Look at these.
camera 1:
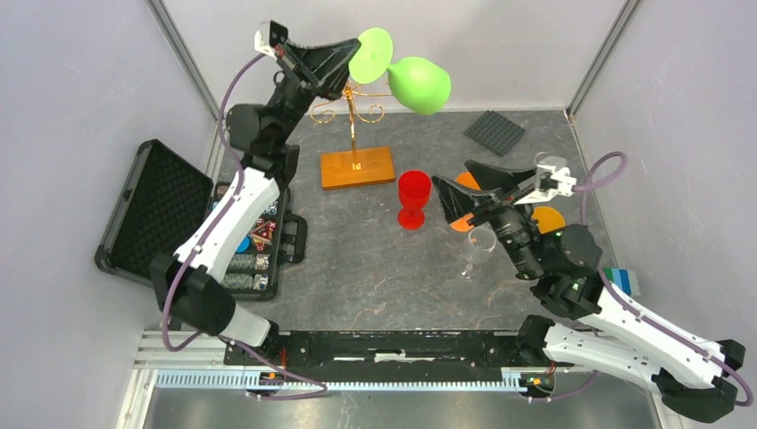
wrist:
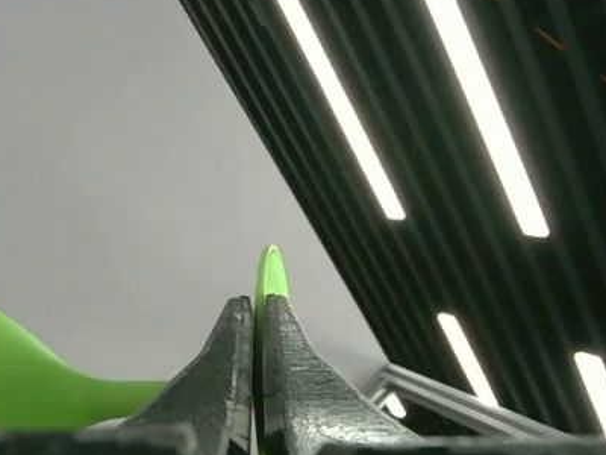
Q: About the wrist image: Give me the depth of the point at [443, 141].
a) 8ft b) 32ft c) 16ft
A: a
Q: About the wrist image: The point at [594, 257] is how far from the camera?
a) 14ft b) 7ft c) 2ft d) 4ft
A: b
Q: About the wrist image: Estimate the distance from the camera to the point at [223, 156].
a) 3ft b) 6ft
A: a
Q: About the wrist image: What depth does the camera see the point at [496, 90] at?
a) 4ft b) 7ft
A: b
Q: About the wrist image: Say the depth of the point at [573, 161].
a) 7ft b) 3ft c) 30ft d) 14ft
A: a
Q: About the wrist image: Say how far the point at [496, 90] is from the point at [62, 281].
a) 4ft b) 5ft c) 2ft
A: b
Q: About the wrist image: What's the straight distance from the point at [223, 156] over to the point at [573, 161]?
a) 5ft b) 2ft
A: a
